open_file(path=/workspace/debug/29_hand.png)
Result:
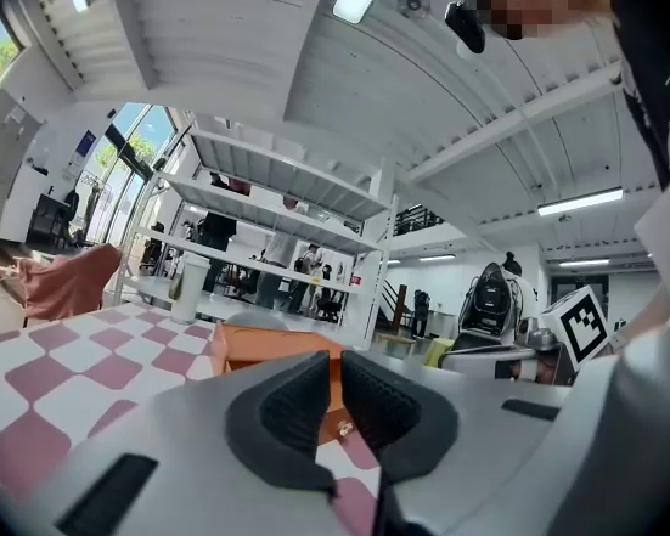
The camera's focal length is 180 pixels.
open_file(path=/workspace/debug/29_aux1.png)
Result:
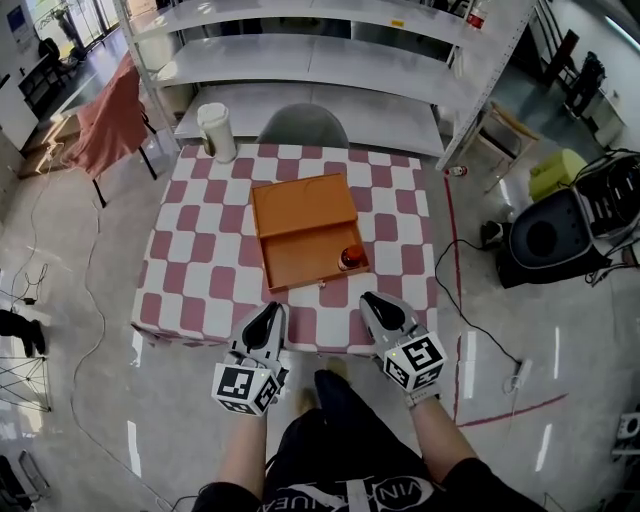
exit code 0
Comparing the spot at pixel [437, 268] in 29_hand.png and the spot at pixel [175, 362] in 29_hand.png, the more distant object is the spot at pixel [437, 268] in 29_hand.png.
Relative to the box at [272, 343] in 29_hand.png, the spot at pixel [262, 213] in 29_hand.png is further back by 1.08 m.
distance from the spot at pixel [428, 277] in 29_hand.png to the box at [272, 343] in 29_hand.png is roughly 5.85 m
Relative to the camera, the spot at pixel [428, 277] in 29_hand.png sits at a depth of 5.34 m.
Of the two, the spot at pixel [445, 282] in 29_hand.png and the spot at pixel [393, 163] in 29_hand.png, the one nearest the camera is the spot at pixel [393, 163] in 29_hand.png.
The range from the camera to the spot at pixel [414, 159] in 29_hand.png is 2.17 m.
